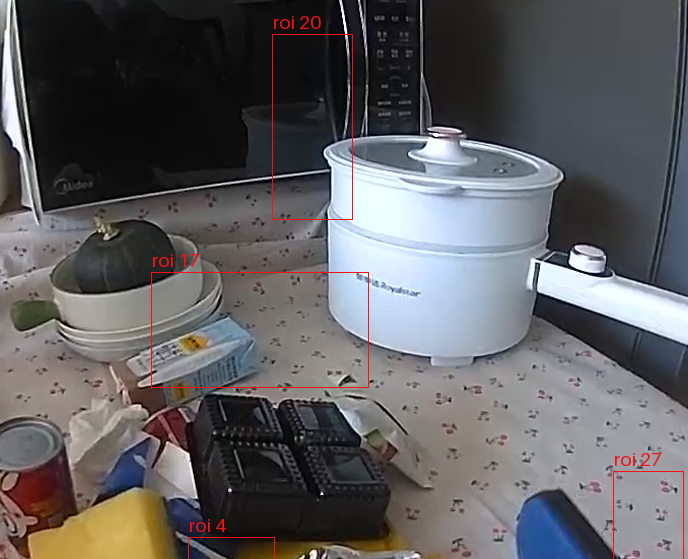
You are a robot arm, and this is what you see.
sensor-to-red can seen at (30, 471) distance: 30.2 cm
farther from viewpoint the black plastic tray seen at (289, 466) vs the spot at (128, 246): the spot at (128, 246)
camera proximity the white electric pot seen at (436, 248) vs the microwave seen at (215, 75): the white electric pot
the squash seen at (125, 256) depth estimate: 54.9 cm
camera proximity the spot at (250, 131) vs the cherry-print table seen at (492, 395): the cherry-print table seen at (492, 395)
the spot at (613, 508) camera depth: 39.4 cm
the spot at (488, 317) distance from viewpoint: 56.1 cm
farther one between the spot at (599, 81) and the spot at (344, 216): the spot at (599, 81)
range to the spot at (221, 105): 63.1 cm
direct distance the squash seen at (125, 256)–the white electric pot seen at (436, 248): 28.0 cm
